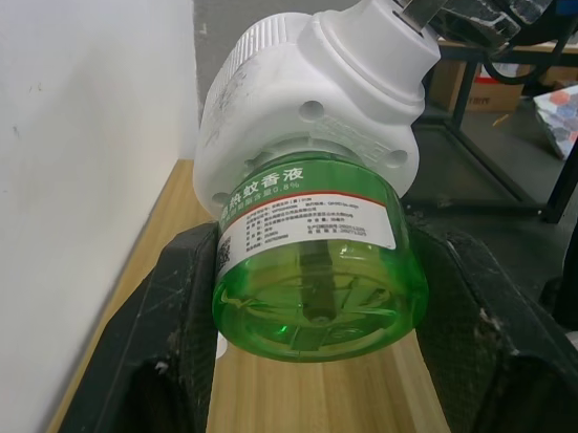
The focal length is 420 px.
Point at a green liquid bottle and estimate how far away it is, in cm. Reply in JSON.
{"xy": [348, 298], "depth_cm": 7.0}
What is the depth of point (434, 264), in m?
0.074
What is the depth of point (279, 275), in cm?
6.7
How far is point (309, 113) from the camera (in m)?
0.091
